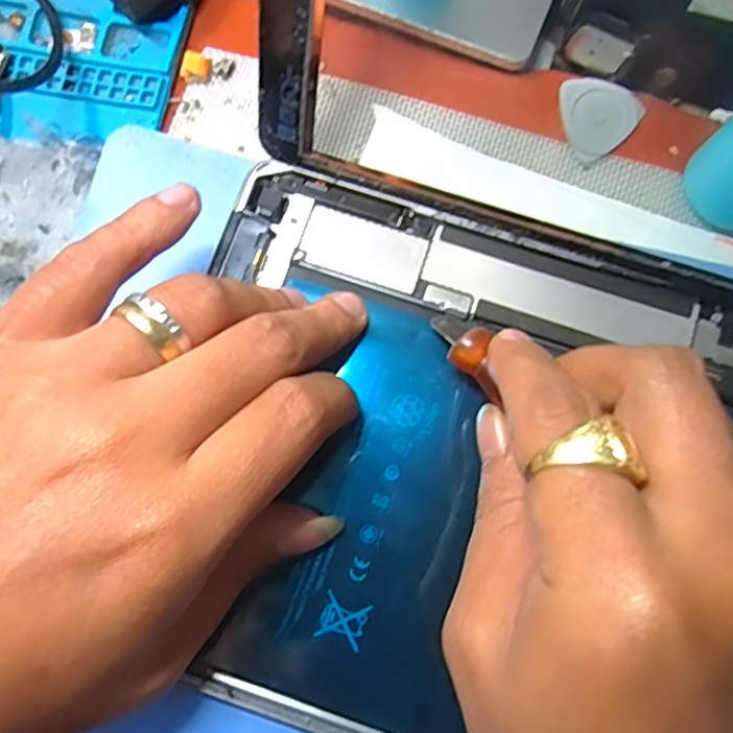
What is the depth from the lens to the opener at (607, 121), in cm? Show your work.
Edges: (589, 77), (589, 165)
Physical size across the line of sight ≈ 3.2 cm
Apparent size = 165 − 77 = 88 px
Focal length ≈ 620 px
Distance from the camera = focal length × physical size ÷ apparent size = 620 × 3.2 ÷ 88 = 22.5 cm
